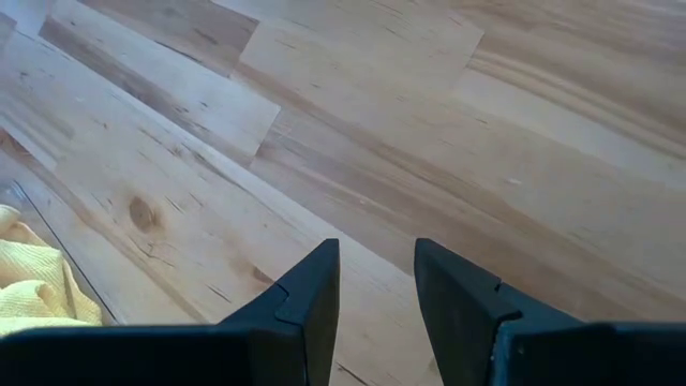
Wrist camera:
What is the separation between the fingertips and the yellow towel at 44,301?
Answer: ~0.222 metres
